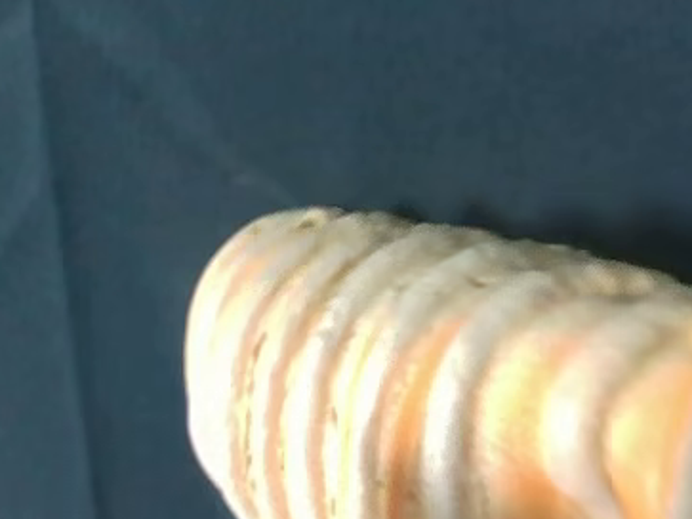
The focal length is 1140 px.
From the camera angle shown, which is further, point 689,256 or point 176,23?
point 176,23

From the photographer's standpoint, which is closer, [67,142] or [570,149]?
[570,149]

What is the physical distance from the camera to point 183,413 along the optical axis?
0.856ft

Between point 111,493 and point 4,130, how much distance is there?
9.2cm

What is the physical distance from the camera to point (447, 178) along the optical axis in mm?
211

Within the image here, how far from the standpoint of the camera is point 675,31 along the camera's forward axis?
18.5cm

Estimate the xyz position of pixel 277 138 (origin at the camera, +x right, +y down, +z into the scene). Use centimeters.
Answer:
(-1.3, -2.4, 22.5)

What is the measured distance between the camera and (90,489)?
0.28 m

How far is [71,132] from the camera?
0.25m

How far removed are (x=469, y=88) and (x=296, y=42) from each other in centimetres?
3.5

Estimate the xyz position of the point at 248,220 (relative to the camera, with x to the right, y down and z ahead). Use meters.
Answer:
(-0.020, -0.008, 0.235)

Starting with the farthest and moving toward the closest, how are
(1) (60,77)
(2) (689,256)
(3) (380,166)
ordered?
(1) (60,77)
(3) (380,166)
(2) (689,256)

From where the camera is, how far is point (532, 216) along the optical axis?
0.676 ft

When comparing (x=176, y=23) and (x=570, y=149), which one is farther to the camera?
(x=176, y=23)

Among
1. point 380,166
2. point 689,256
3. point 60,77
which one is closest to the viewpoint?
point 689,256

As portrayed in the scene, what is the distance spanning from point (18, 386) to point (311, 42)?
0.409 ft

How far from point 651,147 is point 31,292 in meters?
0.15

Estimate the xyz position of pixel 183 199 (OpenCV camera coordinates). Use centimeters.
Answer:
(-3.4, -1.3, 24.1)

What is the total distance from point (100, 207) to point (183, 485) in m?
0.07

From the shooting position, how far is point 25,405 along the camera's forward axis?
285mm

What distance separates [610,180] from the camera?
19.7 centimetres

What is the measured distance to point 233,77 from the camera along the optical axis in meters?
0.23

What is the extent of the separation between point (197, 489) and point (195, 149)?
0.271 feet
